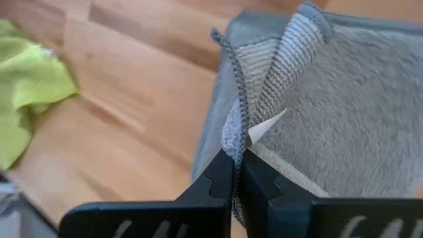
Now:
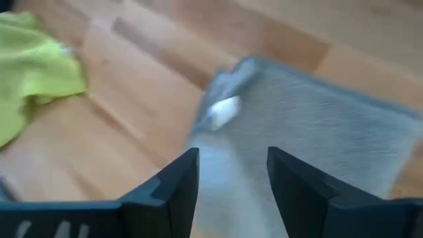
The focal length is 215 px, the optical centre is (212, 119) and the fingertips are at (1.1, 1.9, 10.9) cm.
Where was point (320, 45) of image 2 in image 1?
out of view
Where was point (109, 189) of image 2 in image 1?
[123, 188]
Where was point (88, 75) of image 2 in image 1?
[76, 74]
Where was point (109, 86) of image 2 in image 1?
[99, 82]
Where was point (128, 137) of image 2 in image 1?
[130, 131]
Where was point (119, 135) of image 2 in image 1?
[121, 131]
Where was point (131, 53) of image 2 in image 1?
[114, 40]
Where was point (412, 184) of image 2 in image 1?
out of view
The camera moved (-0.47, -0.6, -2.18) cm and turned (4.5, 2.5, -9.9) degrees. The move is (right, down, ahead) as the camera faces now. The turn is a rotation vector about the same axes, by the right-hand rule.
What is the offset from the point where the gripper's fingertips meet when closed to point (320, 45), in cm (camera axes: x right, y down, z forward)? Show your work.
Same point in image 1: out of view, so can't triangulate
Depth ~ 17.5 cm
Right of the camera = (x - centre x) * depth / focal length = (320 - 212) * 17.5 / 215 = 8.8 cm
Down from the camera = (y - centre y) * depth / focal length = (45 - 119) * 17.5 / 215 = -6.0 cm
Offset = (right, down, depth) - fingertips = (8.8, -6.0, 17.5) - (1.1, 1.9, 10.9) = (7.7, -7.9, 6.6) cm
Between the fingers? no
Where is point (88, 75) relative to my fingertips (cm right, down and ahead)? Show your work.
Same point in image 1: (76, 74)
Lens distortion: small, but the point shifts too little to triangulate reliably
Depth ~ 28.5 cm
Right of the camera ~ -16.6 cm
Down from the camera ~ -5.9 cm
Offset = (right, down, depth) - fingertips = (-16.6, -5.9, 28.5) - (1.1, 1.9, 10.9) = (-17.7, -7.8, 17.6) cm
Between the fingers? no
